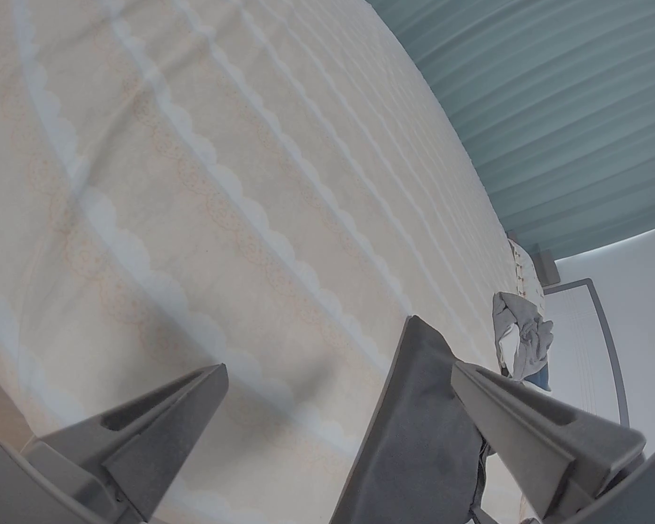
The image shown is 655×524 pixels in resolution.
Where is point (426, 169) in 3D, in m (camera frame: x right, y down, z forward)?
(0.196, -0.182, 0.443)

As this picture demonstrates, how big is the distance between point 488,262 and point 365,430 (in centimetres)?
66.8

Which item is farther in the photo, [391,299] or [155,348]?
[391,299]

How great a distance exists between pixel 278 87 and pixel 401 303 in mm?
258

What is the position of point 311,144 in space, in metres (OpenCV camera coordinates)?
(-0.016, -0.113, 0.222)

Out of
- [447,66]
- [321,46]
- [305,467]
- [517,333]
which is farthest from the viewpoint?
[447,66]

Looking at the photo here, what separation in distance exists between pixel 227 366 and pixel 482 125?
65.79 inches

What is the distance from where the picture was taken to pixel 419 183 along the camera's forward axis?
1.279ft

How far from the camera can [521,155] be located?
1148 mm

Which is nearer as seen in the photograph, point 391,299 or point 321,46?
point 391,299

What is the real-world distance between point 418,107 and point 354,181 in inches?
21.42

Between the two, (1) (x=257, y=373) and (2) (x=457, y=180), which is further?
(2) (x=457, y=180)

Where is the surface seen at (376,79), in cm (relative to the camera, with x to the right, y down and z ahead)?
(9.9, -37.3, 41.9)

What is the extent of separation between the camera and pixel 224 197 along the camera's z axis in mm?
148

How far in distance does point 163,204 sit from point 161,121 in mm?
59

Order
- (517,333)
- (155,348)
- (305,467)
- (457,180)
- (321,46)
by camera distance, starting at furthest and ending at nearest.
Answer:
(457,180)
(517,333)
(321,46)
(305,467)
(155,348)

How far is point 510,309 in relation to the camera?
54.4 cm

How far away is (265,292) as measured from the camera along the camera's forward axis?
0.502ft

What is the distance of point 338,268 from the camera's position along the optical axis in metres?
0.204

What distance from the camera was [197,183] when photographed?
137mm

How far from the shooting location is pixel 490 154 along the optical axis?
124.9cm

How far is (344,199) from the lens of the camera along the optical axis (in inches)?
9.18

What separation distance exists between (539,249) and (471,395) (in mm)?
2041
